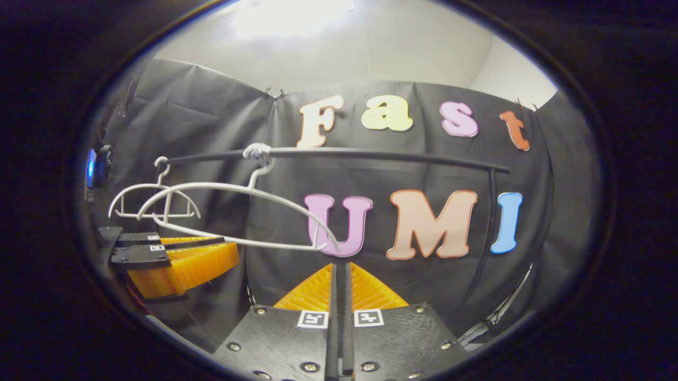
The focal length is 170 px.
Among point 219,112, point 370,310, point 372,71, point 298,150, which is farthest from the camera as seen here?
point 372,71

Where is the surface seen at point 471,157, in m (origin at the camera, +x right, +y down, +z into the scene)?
(0.545, -0.177, 0.528)

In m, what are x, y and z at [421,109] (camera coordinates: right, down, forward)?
(0.384, -0.458, 0.638)

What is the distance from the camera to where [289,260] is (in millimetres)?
697

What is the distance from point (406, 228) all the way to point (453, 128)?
0.54 meters

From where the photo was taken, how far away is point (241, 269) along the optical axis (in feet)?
2.29

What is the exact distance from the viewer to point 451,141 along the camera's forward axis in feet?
1.86

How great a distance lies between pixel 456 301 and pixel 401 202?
1.941 feet

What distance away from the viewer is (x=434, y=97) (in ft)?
2.05

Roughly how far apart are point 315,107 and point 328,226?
2.425 ft

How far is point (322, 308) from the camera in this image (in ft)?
0.24

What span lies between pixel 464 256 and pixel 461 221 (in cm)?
17.3

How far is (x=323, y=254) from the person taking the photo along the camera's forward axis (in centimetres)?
66.9

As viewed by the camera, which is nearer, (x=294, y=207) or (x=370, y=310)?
(x=370, y=310)

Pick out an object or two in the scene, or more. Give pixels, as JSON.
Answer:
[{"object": "pale ceiling", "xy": [339, 47]}]

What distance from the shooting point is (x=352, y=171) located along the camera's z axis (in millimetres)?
682

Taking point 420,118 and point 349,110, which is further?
point 349,110

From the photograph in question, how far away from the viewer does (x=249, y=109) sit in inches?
31.60
